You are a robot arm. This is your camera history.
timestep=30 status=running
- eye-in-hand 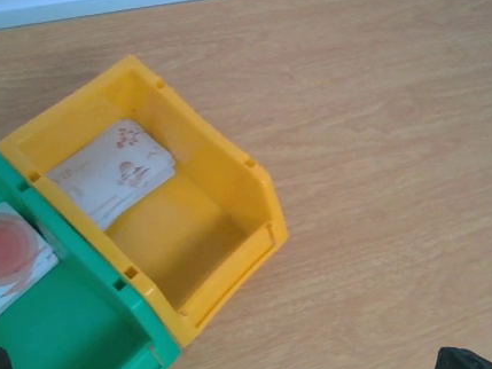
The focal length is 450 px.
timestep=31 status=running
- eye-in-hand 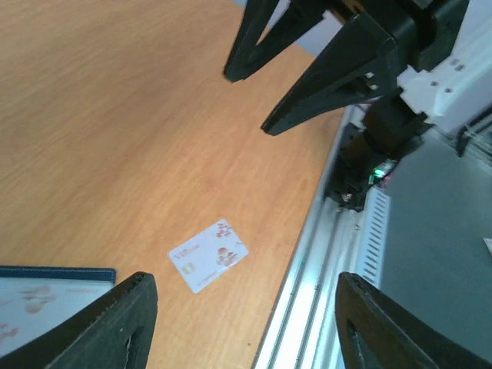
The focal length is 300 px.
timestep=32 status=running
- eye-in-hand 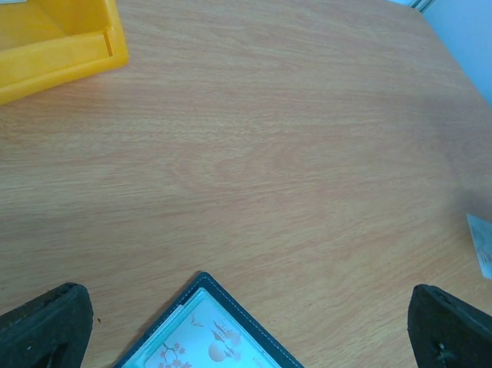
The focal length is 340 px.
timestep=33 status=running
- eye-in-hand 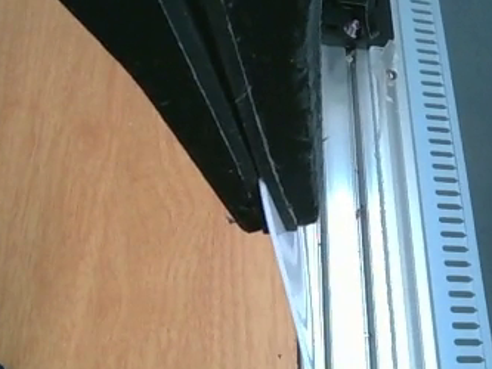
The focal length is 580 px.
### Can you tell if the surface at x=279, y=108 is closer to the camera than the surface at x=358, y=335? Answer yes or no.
Yes

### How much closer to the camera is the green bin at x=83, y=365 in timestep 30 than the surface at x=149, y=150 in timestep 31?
8.3 cm

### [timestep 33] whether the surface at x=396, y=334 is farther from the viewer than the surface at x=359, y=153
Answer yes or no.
No

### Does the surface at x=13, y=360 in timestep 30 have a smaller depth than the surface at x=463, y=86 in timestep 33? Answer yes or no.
Yes

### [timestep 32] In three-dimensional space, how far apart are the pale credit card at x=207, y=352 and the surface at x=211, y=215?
Around 10.0 cm

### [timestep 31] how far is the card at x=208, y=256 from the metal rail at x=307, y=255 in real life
Around 13.6 cm

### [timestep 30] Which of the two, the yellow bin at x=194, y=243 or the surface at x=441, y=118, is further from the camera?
The surface at x=441, y=118

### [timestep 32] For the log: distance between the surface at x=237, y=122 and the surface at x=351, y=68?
Around 24.7 cm

